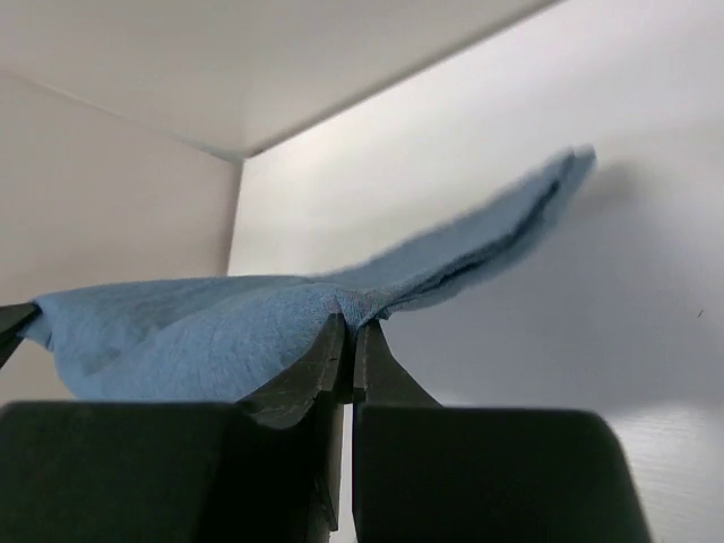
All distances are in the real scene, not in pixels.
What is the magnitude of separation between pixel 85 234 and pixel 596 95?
76.2cm

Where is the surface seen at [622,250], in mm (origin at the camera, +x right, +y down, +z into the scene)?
(216, -15, 380)

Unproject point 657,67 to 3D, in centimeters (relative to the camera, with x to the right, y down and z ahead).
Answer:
(25.9, -18.2, 39.8)

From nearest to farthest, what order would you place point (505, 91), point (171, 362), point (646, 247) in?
point (171, 362) < point (646, 247) < point (505, 91)

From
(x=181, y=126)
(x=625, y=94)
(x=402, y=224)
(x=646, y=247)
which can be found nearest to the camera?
(x=646, y=247)

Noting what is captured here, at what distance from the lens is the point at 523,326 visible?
0.427 meters

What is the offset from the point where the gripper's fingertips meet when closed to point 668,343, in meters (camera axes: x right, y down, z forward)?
(0.238, 0.040, 0.195)

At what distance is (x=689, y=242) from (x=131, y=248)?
79.9 centimetres

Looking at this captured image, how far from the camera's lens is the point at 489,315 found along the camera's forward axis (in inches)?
17.84

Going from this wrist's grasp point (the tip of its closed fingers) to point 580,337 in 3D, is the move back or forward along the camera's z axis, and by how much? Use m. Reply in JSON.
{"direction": "forward", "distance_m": 0.240}

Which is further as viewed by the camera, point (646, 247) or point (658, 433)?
point (646, 247)

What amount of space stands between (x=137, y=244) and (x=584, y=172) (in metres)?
0.721

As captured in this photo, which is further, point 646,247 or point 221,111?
point 221,111

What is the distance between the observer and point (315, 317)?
16.4cm

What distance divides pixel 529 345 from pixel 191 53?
0.579m

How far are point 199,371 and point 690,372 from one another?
1.132ft

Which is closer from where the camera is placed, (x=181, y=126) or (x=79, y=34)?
(x=79, y=34)

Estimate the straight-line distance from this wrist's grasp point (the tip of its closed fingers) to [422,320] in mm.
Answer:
367

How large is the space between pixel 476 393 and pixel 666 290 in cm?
19.2

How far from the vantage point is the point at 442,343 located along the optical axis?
483 mm

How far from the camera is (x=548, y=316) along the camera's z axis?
0.413 metres

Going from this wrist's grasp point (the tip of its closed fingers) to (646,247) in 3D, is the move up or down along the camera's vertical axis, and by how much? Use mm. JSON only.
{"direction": "up", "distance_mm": 37}

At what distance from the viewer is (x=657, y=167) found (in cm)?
37.6

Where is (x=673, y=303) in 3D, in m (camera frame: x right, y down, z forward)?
(0.238, 0.028, 0.347)

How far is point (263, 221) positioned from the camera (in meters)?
0.807

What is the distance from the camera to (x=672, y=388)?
1.101 ft

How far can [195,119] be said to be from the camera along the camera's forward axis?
788 millimetres
